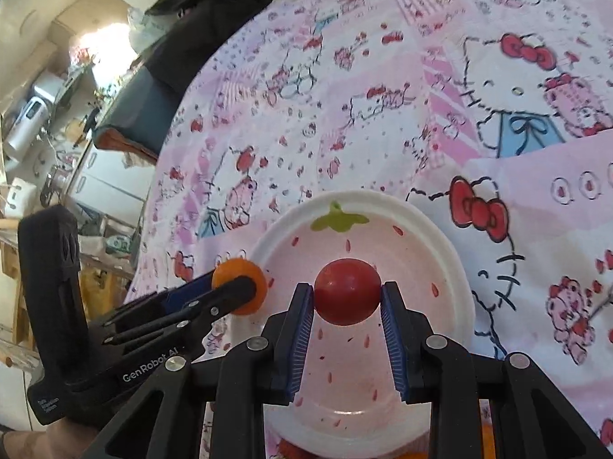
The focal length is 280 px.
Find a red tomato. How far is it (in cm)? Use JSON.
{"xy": [347, 291], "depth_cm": 11.5}
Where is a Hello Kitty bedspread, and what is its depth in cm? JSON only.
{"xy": [562, 101], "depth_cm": 14.1}
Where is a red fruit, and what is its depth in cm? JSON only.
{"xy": [297, 455], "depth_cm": 14.6}
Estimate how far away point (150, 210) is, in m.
0.374
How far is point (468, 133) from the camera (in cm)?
17.7
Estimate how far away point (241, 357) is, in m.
0.068
